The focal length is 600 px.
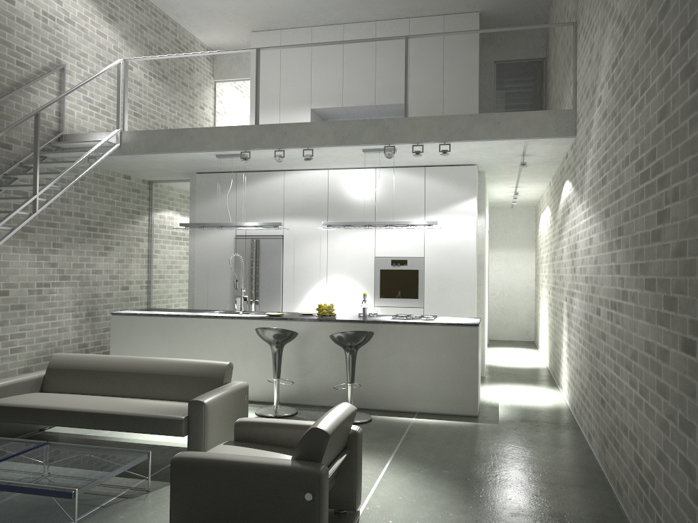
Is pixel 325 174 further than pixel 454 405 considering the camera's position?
Yes

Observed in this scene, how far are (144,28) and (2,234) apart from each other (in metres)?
4.59

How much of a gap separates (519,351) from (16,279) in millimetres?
8715

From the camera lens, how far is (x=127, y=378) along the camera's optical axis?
5.37 m

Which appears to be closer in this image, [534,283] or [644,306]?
[644,306]

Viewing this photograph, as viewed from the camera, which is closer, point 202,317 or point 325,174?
point 202,317

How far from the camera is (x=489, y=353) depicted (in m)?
11.3

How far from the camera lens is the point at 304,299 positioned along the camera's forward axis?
879 centimetres

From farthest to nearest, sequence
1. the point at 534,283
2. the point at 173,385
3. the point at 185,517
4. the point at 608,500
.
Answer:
the point at 534,283, the point at 173,385, the point at 608,500, the point at 185,517

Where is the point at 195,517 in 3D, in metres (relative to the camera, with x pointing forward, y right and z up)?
(3.10, -0.79, -1.32)

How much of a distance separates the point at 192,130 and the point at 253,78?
4.13m

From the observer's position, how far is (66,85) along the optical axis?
818 centimetres

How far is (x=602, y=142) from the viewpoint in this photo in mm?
4885

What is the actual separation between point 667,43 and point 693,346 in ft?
4.98

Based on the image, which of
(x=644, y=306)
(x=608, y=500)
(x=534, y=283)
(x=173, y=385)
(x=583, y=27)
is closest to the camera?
(x=644, y=306)

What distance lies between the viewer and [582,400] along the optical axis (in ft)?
19.3

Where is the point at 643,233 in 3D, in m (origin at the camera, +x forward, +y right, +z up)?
(3.49, 1.70, 0.16)

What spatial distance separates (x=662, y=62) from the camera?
122 inches

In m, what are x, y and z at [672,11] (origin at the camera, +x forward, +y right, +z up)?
(2.93, 1.57, 1.21)

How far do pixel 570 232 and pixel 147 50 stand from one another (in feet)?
24.3

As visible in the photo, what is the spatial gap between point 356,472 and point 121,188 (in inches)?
281

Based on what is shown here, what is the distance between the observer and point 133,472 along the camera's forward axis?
4.49 meters

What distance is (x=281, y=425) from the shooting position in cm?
386
